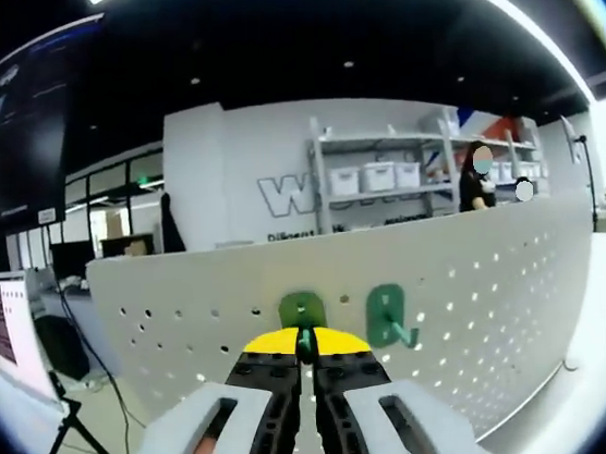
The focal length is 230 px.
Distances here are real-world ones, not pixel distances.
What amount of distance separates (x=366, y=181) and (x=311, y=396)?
2072mm

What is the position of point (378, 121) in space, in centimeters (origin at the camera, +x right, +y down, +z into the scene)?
(99.6, -137.7, 269.5)

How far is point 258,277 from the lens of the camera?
0.410 ft

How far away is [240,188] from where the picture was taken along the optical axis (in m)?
2.596

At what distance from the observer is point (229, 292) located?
0.125 meters

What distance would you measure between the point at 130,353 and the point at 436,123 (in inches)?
124.97

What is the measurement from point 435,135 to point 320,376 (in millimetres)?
2737

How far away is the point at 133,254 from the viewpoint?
6.565ft

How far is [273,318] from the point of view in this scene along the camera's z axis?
127mm

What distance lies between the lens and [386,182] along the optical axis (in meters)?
2.025

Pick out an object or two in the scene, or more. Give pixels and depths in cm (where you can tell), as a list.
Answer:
- monitor (4,329)
- green hook (302,313): 12.1 cm
- white pegboard (473,280): 13.3 cm

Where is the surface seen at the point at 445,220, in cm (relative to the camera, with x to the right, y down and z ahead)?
(9.2, -0.4, 12.9)

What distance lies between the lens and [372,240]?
12.7 cm

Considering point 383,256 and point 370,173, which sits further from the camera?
point 370,173

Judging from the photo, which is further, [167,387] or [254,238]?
[254,238]

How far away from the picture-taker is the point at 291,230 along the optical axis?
266.0 centimetres

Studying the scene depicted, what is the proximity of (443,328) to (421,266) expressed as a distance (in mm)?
57

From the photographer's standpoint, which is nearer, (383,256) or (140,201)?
(383,256)
